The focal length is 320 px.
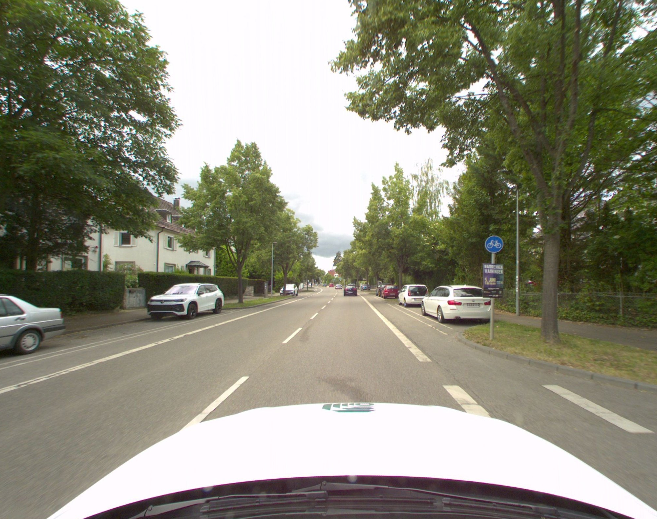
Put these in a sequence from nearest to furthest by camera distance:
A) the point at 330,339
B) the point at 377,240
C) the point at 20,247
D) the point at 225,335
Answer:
1. the point at 330,339
2. the point at 225,335
3. the point at 20,247
4. the point at 377,240

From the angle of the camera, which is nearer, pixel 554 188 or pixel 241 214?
pixel 554 188

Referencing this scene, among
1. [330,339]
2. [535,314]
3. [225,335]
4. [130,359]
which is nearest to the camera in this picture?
[130,359]

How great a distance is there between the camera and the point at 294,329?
35.0 feet

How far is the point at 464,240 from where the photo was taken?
16.7m

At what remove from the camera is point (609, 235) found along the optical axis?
33.7ft

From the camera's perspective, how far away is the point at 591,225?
38.8ft

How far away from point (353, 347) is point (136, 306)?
16.3 meters

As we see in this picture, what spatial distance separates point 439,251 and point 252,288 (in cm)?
2173

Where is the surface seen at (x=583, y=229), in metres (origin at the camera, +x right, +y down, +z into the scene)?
(10.07, -1.17, 12.16)

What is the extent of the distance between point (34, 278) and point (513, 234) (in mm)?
19678

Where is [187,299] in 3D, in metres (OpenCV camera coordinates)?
(-6.30, 1.80, 14.51)

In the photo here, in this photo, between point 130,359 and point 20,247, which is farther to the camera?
point 20,247

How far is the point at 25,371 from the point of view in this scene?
19.4ft

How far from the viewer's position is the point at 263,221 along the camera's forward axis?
77.2ft

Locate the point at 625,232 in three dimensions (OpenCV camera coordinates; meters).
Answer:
(9.39, -0.84, 9.67)

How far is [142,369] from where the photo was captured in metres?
5.89

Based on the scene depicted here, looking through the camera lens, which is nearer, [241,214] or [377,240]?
[241,214]

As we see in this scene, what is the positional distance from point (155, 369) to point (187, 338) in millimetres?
3484

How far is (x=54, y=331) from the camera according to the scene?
8.23 metres

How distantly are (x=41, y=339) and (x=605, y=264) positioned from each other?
1883 centimetres

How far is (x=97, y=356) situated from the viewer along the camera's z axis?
7139mm

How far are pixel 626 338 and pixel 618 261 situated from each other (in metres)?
5.64
